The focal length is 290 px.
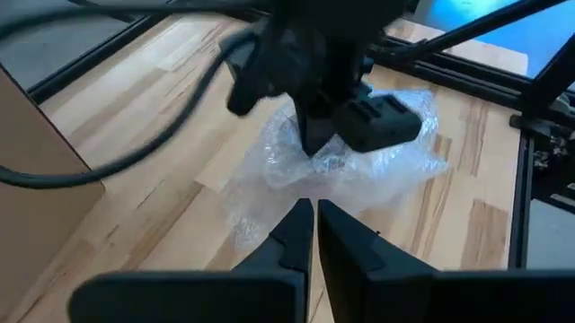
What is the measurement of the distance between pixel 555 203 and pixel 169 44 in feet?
2.73

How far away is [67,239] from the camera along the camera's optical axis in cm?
35.0

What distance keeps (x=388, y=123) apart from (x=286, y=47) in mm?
83

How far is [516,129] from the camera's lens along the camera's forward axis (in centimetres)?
47.0

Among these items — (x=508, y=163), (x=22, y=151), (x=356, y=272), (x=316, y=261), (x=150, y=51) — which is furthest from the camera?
(x=150, y=51)

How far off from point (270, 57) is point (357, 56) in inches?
2.64

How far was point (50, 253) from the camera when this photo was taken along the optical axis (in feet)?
1.09

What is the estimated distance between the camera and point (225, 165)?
16.53 inches

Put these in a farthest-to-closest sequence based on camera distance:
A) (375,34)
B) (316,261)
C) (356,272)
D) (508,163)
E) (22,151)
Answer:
1. (508,163)
2. (316,261)
3. (22,151)
4. (375,34)
5. (356,272)

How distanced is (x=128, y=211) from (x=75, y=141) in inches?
6.46

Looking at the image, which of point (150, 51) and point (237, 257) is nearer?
point (237, 257)

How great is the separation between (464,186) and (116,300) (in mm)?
460

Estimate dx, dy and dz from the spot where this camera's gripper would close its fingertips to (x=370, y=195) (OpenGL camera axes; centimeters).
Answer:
(10.0, -2.3, -28.7)

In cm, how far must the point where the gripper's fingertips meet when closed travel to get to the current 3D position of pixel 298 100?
14.0

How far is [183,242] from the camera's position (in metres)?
0.35

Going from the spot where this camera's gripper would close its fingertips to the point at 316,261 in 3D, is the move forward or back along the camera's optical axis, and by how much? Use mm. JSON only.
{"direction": "forward", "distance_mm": 232}

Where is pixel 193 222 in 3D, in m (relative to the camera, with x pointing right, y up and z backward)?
(-0.122, -0.075, -0.370)

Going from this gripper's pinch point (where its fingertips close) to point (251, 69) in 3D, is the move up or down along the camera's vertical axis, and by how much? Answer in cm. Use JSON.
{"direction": "up", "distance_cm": 8.0}

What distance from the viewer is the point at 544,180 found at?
0.56 m

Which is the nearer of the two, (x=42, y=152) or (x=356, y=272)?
(x=356, y=272)

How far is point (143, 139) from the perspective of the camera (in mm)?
443

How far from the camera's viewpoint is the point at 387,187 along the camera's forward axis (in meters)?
0.40

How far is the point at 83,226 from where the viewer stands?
36.2cm

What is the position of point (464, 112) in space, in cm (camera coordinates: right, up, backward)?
(29.5, 8.7, -48.9)

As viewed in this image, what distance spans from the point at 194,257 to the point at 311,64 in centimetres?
26.3

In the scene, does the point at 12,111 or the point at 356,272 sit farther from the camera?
the point at 12,111

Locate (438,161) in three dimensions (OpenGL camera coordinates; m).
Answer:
(0.221, 0.004, -0.429)
